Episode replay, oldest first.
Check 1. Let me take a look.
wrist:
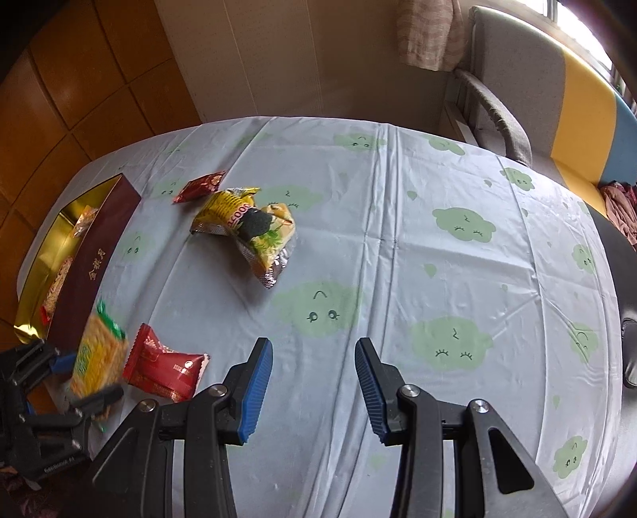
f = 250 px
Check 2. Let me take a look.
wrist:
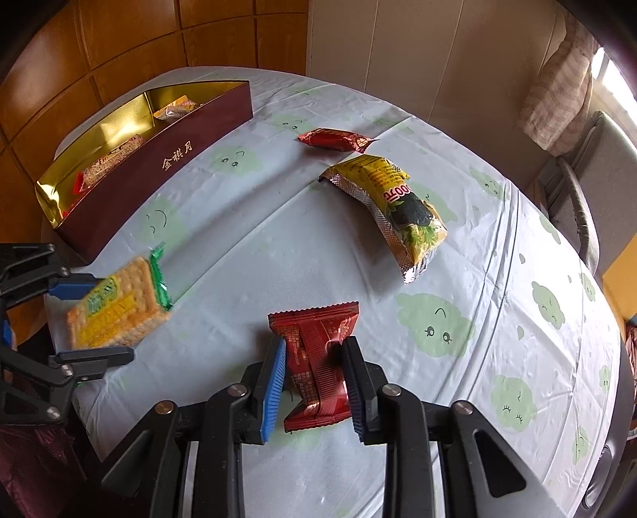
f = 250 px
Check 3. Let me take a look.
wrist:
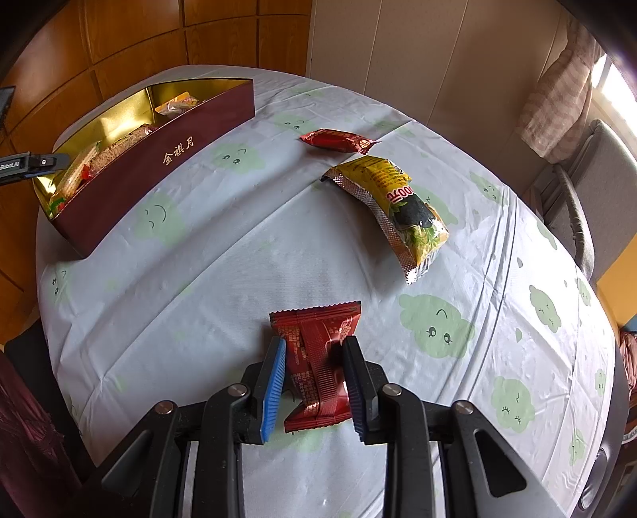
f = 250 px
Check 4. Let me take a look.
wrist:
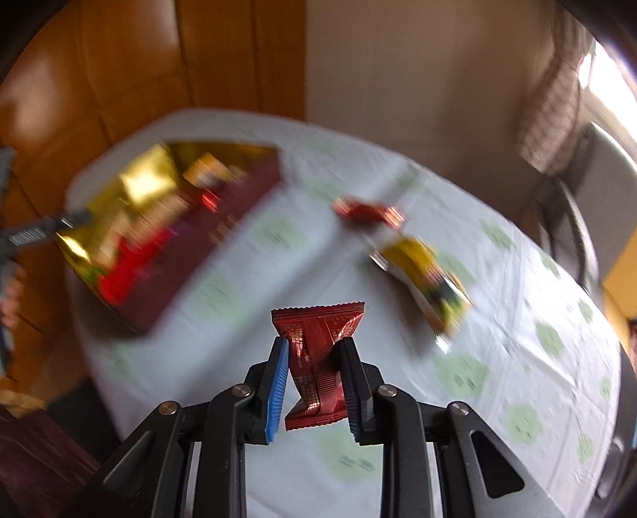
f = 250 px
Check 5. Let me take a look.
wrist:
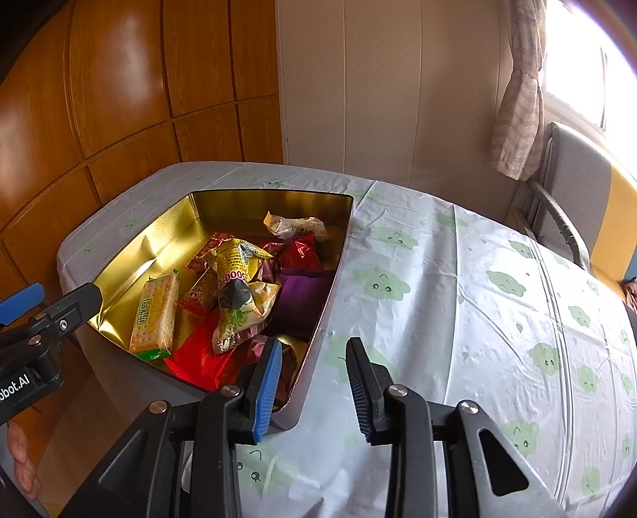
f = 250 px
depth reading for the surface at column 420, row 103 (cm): 89.3
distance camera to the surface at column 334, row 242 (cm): 31.5
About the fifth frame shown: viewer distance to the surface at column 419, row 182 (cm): 118.4
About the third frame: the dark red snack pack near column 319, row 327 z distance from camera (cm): 12.7
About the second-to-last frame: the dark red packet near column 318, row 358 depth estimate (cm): 11.9
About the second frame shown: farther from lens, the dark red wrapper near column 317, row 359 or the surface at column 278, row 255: surface at column 278, row 255
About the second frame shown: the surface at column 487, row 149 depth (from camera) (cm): 82.0
